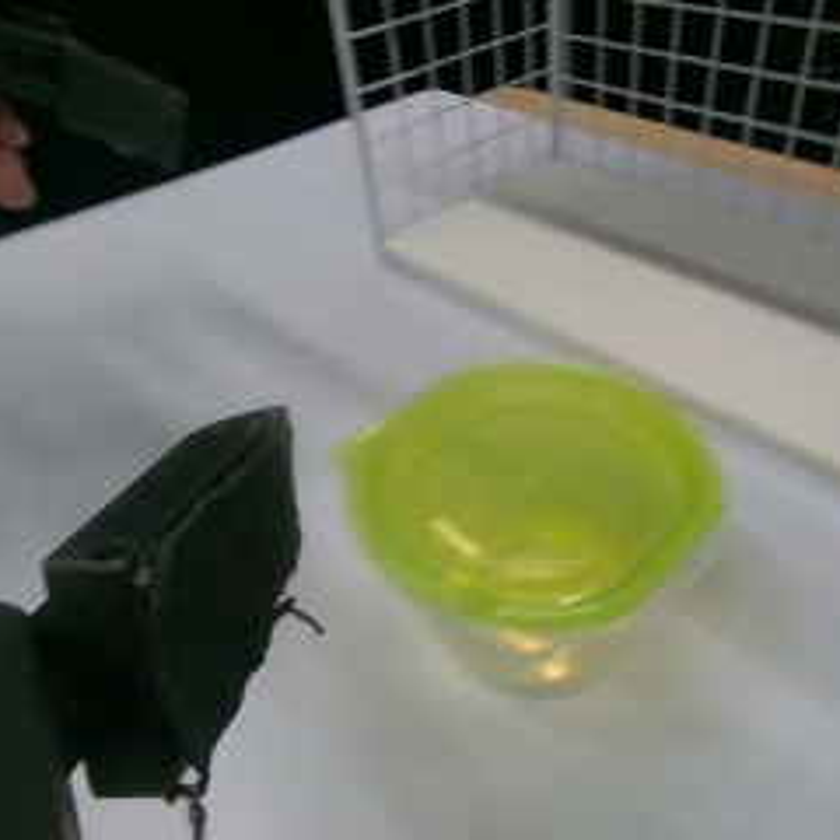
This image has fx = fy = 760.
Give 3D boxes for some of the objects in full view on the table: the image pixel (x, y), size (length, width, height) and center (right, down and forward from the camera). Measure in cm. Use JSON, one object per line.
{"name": "clear container with green lid", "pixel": [540, 512], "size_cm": [10.1, 9.8, 6.3], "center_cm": [3.7, 4.0, 23.7]}

